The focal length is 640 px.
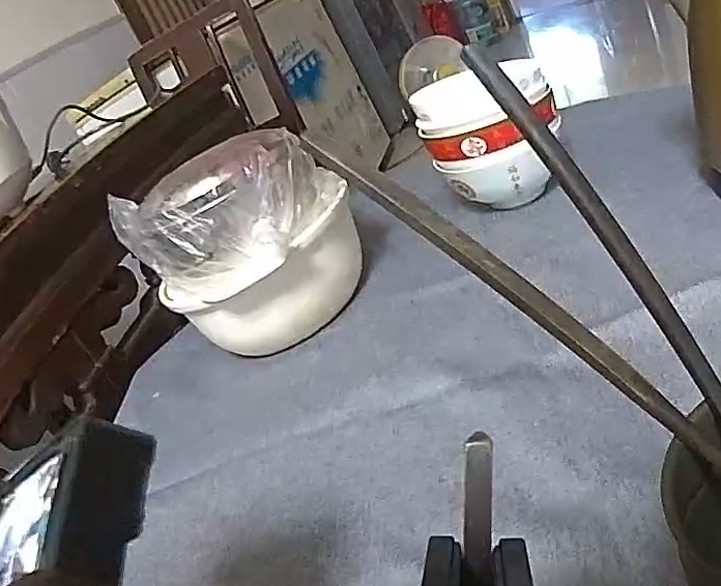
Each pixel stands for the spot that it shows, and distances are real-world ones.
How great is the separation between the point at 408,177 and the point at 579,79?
233.1 cm

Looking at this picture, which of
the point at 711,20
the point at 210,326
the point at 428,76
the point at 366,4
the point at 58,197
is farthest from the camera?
the point at 366,4

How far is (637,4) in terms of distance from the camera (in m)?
3.499

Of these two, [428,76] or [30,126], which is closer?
[30,126]

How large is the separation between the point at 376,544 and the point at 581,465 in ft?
0.369

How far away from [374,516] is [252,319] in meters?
0.210

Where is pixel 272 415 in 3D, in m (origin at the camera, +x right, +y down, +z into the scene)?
(-0.064, 0.086, 0.449)

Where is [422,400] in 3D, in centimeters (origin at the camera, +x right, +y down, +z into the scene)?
(3.7, 6.5, 38.4)

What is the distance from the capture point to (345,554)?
1.026 feet

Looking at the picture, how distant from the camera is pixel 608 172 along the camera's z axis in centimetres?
51.5

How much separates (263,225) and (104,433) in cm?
29.5

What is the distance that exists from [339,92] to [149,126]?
1724 mm

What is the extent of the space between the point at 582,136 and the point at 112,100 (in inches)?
58.69

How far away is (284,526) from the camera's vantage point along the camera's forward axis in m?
0.352

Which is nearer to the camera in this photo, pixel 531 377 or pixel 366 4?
pixel 531 377

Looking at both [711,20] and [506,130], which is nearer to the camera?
[711,20]

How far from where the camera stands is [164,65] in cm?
159.1

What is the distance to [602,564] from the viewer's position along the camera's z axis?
9.33 inches

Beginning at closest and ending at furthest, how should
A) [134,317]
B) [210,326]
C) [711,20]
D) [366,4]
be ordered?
[711,20] < [210,326] < [134,317] < [366,4]

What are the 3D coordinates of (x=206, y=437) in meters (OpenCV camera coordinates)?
(-0.120, 0.107, 0.470)

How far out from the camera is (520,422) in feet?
1.081

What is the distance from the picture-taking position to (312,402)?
1.444 feet

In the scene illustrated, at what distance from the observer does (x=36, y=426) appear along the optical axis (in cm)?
53.4
